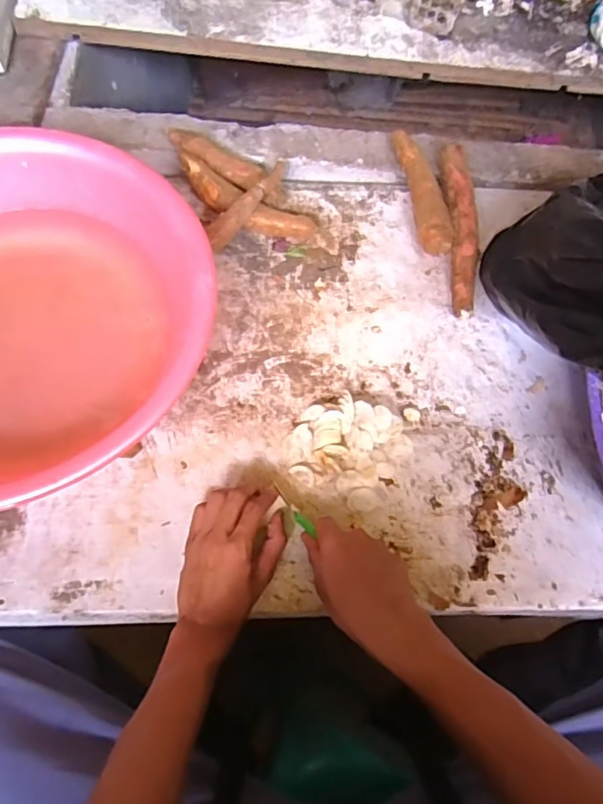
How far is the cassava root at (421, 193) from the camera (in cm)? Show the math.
Edge pixels: (404, 131), (439, 255)
Actual size: about 17.1 cm
Size in the image = sqrt((439 - 404)^2 + (255 - 131)^2) = 129 px
Focal length: about 530 px
Depth = focal length * actual size / size in the image = 530 * 17.1 / 129 = 70.3 cm
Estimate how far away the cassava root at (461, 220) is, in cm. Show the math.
Edge pixels: (453, 144), (470, 313)
Actual size: about 21.8 cm
Size in the image = sqrt((470 - 453)^2 + (313 - 144)^2) = 170 px
Depth = focal length * actual size / size in the image = 530 * 21.8 / 170 = 68.0 cm
